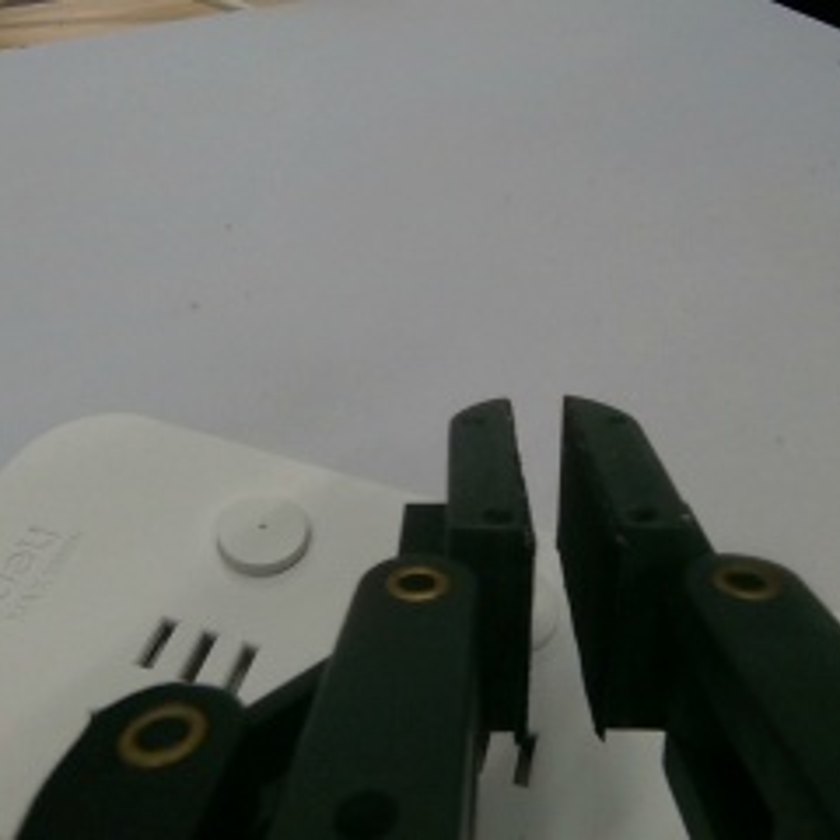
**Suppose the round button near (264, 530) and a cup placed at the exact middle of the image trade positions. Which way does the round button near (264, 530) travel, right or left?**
right

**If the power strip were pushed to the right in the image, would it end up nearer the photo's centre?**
yes

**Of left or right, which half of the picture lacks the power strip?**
right

